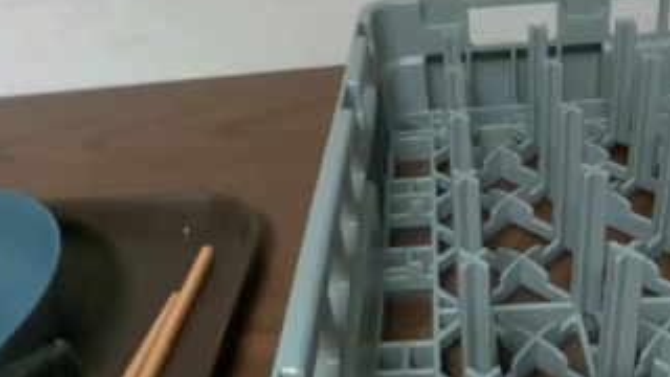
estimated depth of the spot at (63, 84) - 63.9 centimeters
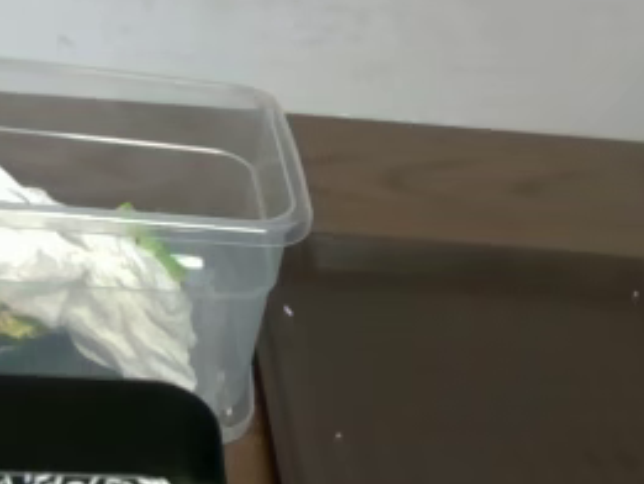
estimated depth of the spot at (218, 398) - 32.4 centimeters
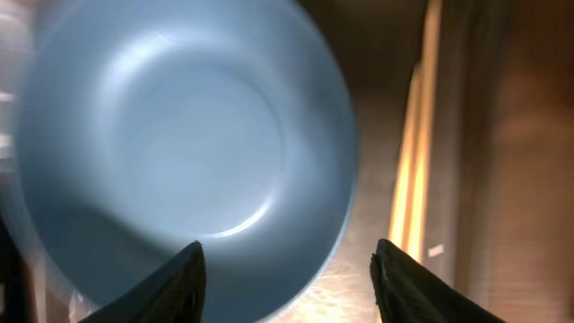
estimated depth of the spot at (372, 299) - 17.8 centimeters
